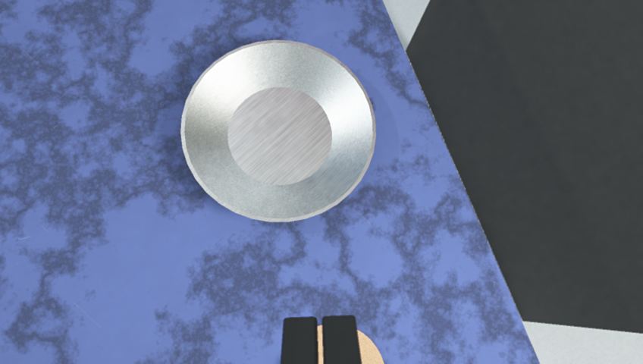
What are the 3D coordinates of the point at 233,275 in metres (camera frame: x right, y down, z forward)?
(-0.074, 0.079, 0.371)

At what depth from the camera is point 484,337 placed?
37.4 cm

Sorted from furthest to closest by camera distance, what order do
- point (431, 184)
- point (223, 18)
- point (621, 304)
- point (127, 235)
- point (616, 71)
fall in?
1. point (621, 304)
2. point (616, 71)
3. point (223, 18)
4. point (431, 184)
5. point (127, 235)

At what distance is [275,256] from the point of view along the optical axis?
378mm

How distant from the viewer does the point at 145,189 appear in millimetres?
384

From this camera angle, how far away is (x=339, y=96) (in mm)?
406

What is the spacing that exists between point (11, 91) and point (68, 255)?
6.36 inches

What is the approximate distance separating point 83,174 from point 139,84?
0.314 feet

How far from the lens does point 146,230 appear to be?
0.375 meters

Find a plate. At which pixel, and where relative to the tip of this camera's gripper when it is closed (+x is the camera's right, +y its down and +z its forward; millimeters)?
[278,130], offset (-39, -87, 288)

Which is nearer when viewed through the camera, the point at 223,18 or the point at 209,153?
the point at 209,153

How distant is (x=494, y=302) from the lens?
0.382 m

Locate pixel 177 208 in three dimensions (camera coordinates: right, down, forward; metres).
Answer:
(-0.124, 0.023, 0.382)

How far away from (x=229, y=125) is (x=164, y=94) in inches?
2.71

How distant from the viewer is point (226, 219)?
0.383 m

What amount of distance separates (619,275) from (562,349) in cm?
43.8

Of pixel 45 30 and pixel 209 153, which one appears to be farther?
pixel 45 30

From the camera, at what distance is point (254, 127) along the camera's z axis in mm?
402
